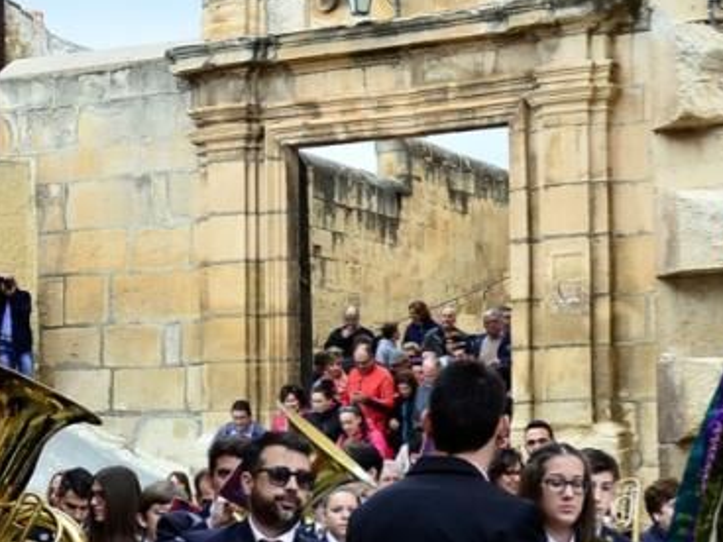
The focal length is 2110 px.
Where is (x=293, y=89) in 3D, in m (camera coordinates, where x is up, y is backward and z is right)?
(1.68, -19.69, -0.63)

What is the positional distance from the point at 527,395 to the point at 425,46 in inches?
130

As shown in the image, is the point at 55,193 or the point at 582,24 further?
the point at 55,193

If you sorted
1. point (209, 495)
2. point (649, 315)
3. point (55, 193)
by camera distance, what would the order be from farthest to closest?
point (55, 193) > point (649, 315) > point (209, 495)

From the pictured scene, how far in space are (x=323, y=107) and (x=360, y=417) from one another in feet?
11.4

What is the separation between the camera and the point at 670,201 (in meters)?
11.1

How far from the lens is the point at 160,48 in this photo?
20728 mm

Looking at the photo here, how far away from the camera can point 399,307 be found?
24313 millimetres

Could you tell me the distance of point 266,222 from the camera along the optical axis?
64.9ft

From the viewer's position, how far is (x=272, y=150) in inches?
781

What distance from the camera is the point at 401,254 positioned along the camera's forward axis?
965 inches

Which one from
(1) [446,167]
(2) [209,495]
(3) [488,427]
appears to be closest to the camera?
(3) [488,427]

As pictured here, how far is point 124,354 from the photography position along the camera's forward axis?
68.0ft

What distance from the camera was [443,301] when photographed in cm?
2562

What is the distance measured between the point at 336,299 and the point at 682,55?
12109mm

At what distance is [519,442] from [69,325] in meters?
5.56

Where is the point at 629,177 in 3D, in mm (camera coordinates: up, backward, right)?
(776, -17855, 2239)

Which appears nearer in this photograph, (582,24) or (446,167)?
(582,24)

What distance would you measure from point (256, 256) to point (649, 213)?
4.00 meters

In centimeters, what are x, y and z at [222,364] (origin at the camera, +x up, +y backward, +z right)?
(-87, -1974, -130)

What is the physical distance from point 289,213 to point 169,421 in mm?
2367

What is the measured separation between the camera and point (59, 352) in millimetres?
21129

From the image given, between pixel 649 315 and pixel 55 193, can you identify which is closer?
pixel 649 315
